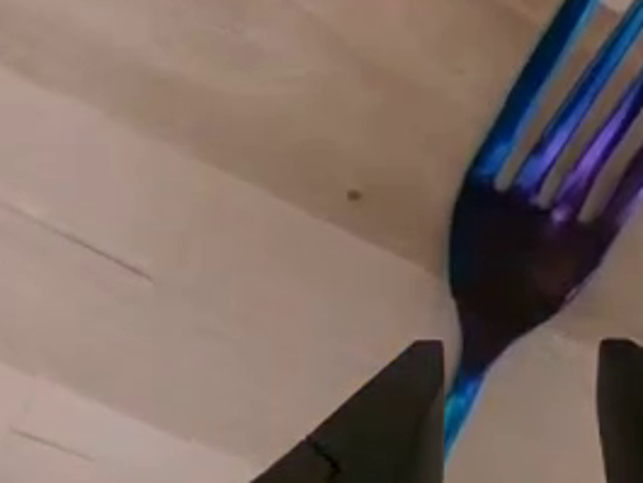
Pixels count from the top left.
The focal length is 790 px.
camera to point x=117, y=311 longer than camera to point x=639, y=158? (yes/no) yes
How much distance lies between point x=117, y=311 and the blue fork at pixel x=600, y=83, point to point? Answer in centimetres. A string stretched from point x=117, y=311 to the blue fork at pixel x=600, y=83 would measure 7.8cm.
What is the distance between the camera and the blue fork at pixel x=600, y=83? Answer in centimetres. The estimated depth of the blue fork at pixel x=600, y=83 from the camera is 10.0cm.
